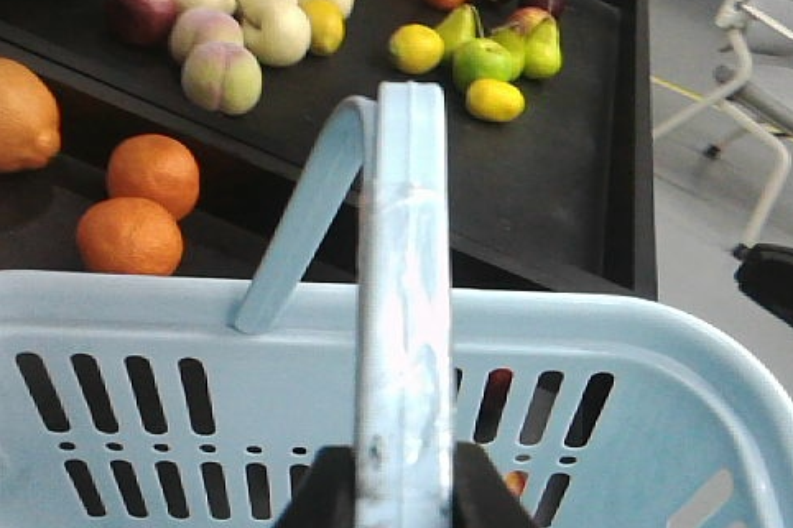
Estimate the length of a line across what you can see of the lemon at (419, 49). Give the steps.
Physical size ~ 7.1 cm
Endpoints: (389, 49), (443, 49)
Size in the image = 443 - 389 = 54 px
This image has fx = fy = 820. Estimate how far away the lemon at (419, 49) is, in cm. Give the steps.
Depth = focal length * physical size / size in the image = 820 * 7.1 / 54 = 107.8 cm
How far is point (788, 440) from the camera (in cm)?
22.2
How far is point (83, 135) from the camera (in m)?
0.722
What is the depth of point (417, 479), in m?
0.097
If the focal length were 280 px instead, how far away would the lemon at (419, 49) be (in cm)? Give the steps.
Depth = focal length * physical size / size in the image = 280 * 7.1 / 54 = 36.8 cm
